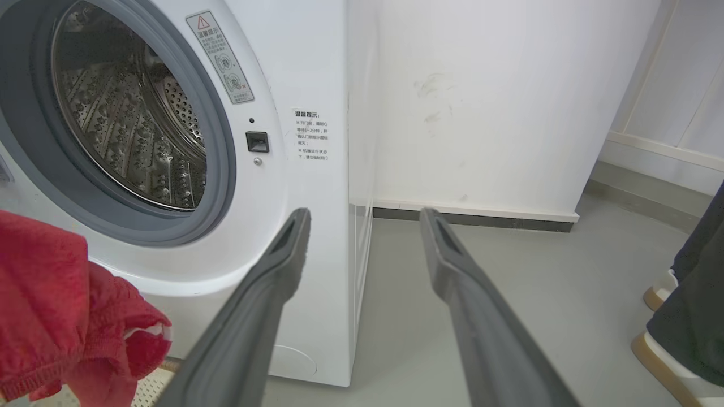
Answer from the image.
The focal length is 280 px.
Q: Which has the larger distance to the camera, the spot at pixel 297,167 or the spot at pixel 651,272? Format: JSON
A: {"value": "spot at pixel 651,272"}
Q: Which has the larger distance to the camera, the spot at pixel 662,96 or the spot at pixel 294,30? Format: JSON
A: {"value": "spot at pixel 662,96"}
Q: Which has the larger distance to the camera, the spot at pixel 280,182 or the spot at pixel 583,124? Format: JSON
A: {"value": "spot at pixel 583,124"}
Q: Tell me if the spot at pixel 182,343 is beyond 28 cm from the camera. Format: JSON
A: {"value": true}
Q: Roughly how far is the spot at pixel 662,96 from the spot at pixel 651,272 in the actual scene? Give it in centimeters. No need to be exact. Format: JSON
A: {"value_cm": 75}
